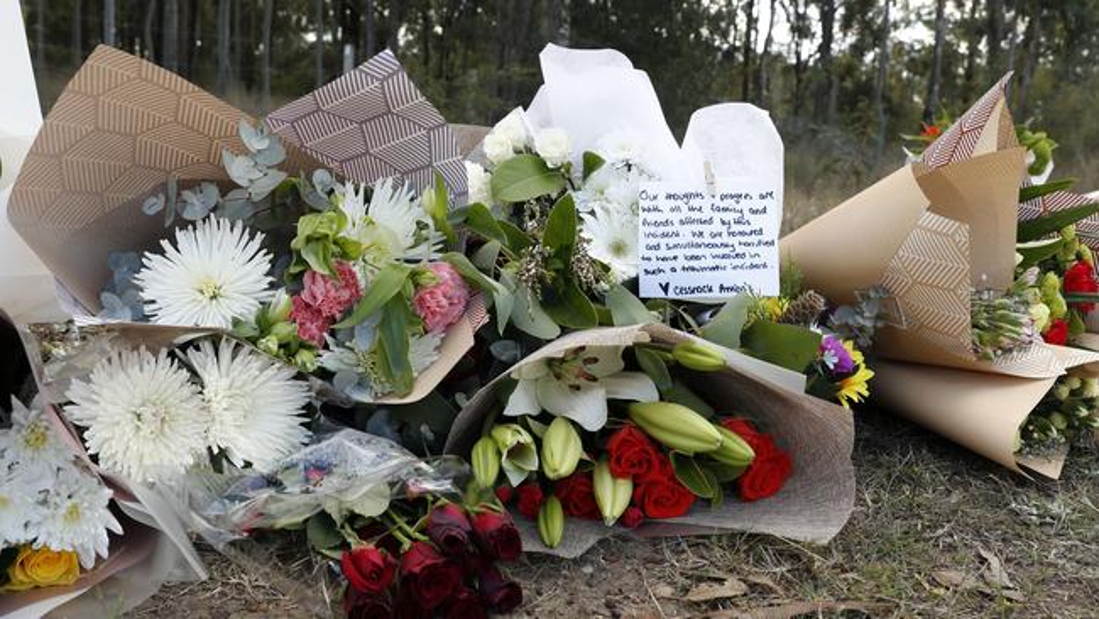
What is the distance between the camera and the handwritten note in feet? A rough figure will do. Reply in plain English.
The distance between the lens and the handwritten note is 5 ft.
Tell me if the white chrysanthemum at pixel (141, 415) would slide into a 0.17 ft opening without touching the sides. True or false?
False
Is the handwritten note's width under 0.3 ft? True or false?
False
